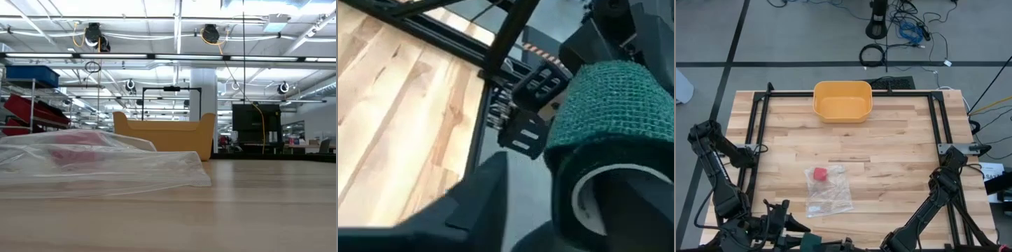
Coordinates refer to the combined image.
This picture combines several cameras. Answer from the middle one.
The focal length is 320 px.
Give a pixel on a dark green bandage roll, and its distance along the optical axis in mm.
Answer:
[626,127], 87 mm

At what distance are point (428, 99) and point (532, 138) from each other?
0.329 m

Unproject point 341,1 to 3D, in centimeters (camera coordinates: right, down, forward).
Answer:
(-32.4, -24.6, 63.0)

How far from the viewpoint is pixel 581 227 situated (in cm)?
10.7

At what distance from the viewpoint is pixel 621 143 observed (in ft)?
0.286

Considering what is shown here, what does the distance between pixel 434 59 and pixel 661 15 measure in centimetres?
56.8

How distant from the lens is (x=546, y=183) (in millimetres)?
1817

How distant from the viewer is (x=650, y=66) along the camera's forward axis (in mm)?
128

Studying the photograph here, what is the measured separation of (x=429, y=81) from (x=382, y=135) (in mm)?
163

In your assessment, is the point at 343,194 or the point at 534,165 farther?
the point at 534,165

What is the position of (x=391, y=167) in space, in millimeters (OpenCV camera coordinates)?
(-156, 55, 445)

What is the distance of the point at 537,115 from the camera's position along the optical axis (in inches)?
9.27

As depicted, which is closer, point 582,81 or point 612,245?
point 612,245

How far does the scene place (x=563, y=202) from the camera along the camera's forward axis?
0.326 ft

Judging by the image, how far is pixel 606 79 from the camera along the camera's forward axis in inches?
4.38

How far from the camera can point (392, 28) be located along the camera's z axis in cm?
65.5

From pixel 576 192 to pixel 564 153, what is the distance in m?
0.012
